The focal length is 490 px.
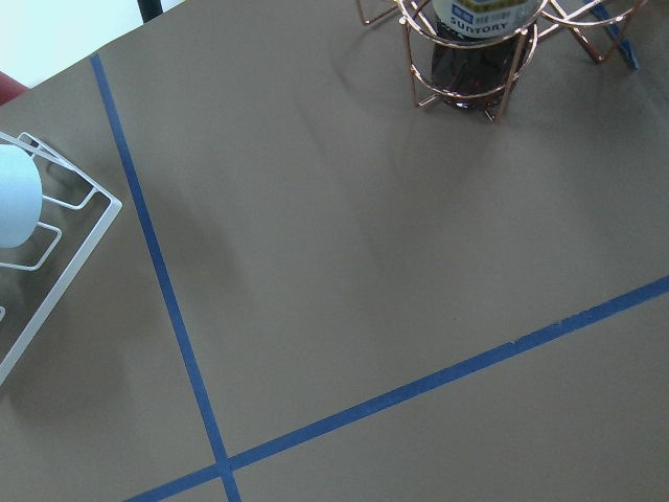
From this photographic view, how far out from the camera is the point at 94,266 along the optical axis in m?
0.42

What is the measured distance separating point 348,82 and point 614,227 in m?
0.23

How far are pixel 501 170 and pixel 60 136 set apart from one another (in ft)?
1.30

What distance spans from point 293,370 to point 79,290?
0.675 feet

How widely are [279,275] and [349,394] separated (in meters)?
0.11

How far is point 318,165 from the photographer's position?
39.4cm

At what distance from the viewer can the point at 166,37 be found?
44.9 centimetres

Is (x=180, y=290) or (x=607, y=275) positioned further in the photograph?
(x=180, y=290)

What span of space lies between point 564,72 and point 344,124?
17.0cm

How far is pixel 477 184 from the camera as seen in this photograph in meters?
0.36

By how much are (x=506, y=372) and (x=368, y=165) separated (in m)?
0.18

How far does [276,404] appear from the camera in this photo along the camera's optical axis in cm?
36.8

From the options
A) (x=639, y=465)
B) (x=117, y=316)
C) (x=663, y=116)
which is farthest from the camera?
(x=117, y=316)

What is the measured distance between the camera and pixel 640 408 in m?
0.32

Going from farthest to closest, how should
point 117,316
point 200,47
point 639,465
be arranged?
point 200,47, point 117,316, point 639,465

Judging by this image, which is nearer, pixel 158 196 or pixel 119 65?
pixel 158 196

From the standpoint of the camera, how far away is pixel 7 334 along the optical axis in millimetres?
431

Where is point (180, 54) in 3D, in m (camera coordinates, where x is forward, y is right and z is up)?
(0.442, -0.141, 0.181)

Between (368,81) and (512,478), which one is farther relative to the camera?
(368,81)

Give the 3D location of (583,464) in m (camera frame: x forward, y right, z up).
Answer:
(0.316, 0.162, -0.138)

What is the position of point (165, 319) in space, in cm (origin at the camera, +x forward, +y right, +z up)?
(40.1, -13.9, -5.4)

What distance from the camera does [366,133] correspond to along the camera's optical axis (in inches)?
15.32

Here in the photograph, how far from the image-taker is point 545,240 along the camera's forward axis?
34.5cm
